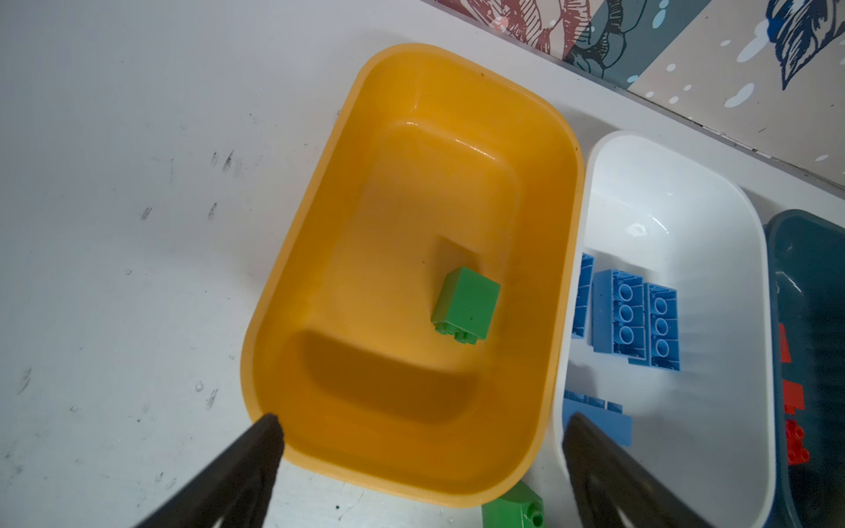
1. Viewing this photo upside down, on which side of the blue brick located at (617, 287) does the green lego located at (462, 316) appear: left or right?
right
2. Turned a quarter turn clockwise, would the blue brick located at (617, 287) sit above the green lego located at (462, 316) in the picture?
no
